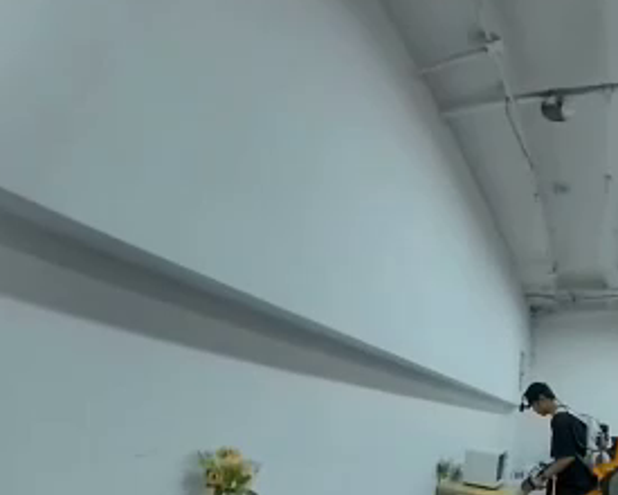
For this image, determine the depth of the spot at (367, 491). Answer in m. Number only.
1.31
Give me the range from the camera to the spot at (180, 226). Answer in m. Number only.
0.81
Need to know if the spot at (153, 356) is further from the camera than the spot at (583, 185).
No
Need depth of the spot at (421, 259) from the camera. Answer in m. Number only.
1.67
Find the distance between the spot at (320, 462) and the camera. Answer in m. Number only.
1.16
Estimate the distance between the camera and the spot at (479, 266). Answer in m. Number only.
2.46
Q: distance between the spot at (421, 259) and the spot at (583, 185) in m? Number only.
2.02
